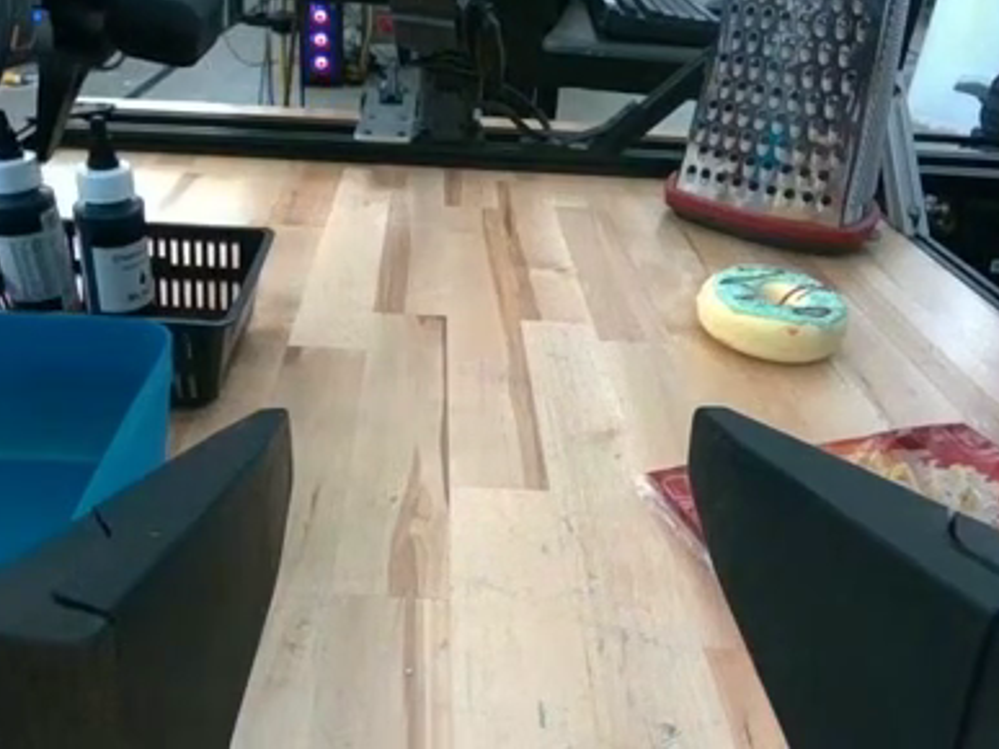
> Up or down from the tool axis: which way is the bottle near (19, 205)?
Shift down.
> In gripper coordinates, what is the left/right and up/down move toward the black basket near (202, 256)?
Go 5.2 inches left and 3.3 inches down.
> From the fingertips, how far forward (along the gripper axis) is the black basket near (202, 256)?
The black basket is 13.6 inches ahead.
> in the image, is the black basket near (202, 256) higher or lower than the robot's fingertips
The black basket near (202, 256) is higher in the image.
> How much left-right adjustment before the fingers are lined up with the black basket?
Roughly 5.2 inches left for the black basket.
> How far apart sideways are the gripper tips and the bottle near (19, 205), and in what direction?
Should be 8.2 inches left.
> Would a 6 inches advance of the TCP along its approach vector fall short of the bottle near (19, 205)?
Yes
